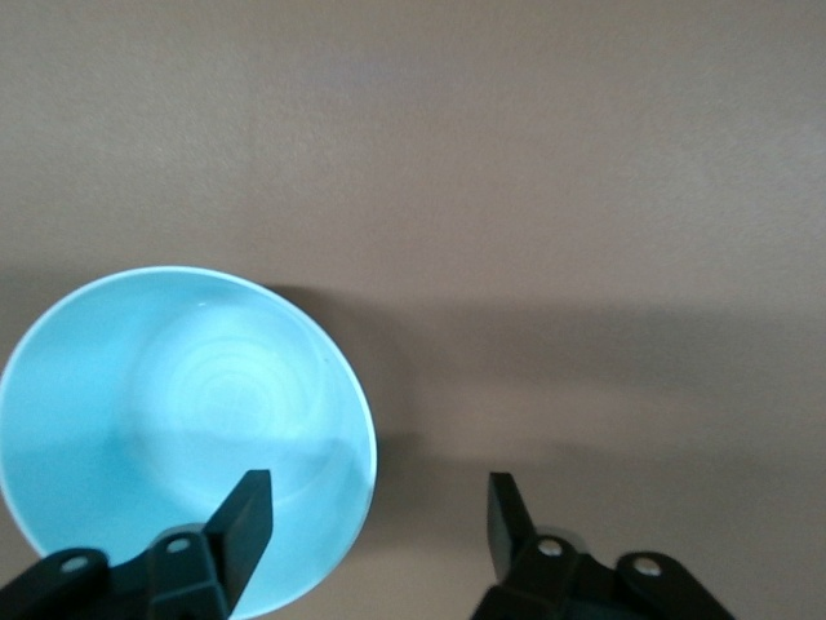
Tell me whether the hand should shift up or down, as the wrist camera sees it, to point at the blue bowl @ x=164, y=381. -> up
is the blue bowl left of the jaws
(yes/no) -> yes
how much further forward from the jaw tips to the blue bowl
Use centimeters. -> about 3.1 cm
